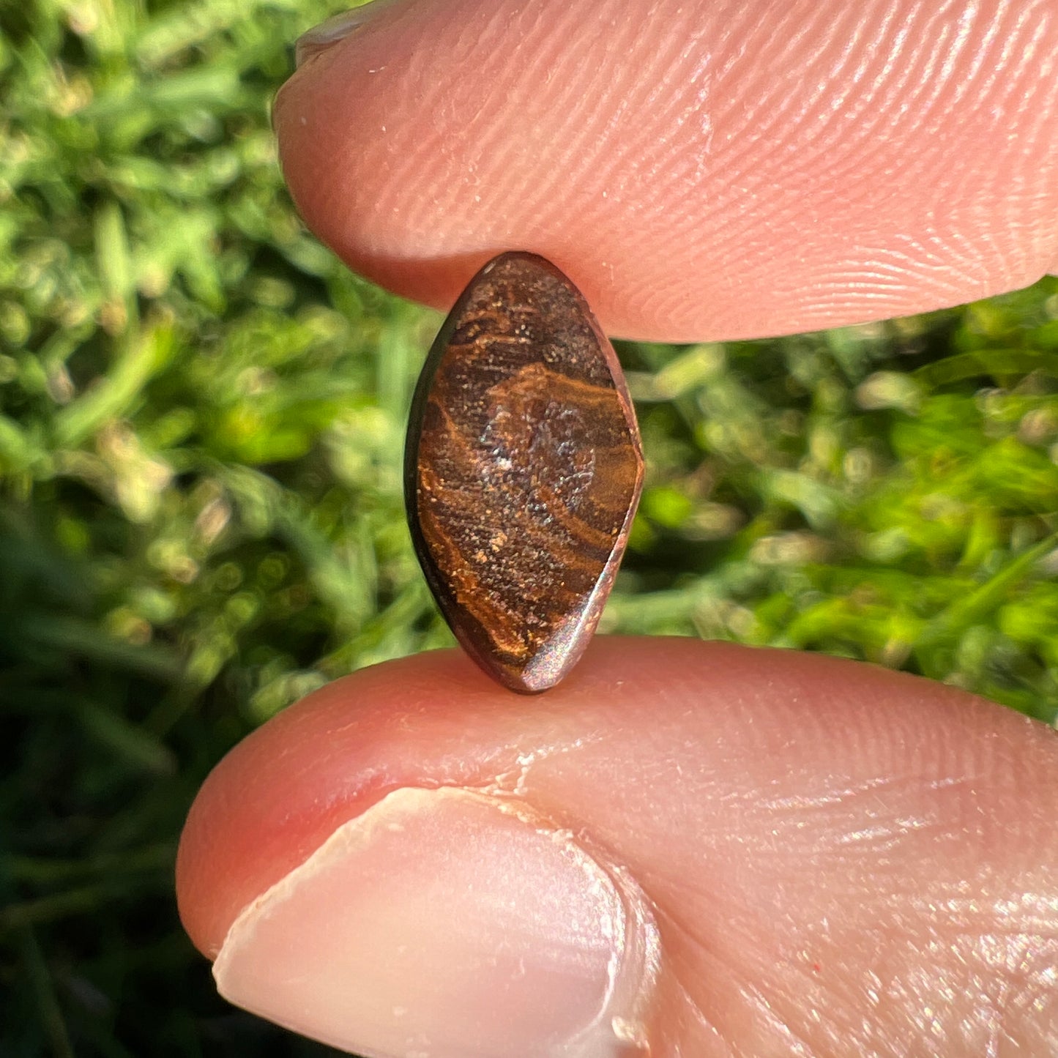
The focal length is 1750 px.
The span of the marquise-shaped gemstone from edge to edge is 8 mm.
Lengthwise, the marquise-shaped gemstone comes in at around 15 mm.
